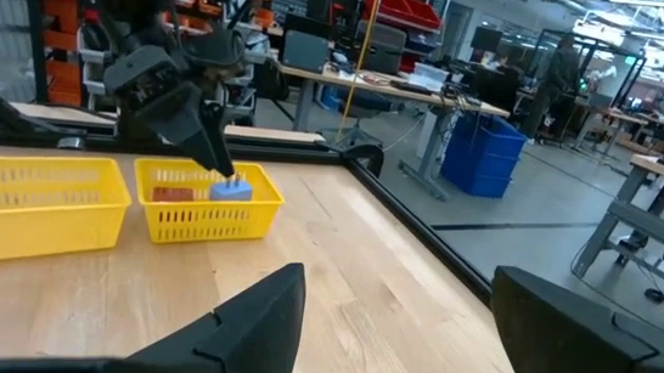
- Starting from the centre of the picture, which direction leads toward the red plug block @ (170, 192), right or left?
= left
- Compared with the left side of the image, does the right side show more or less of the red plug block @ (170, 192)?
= less
